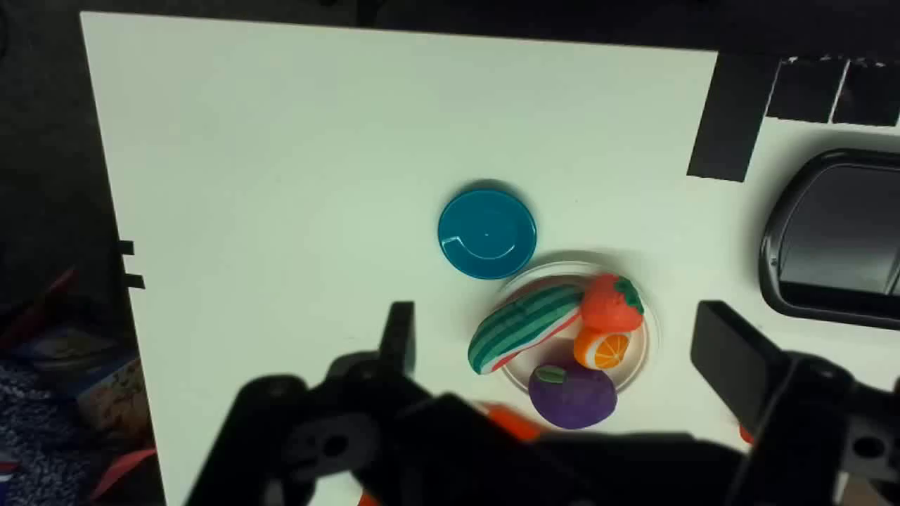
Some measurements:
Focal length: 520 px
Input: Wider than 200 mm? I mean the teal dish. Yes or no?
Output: no
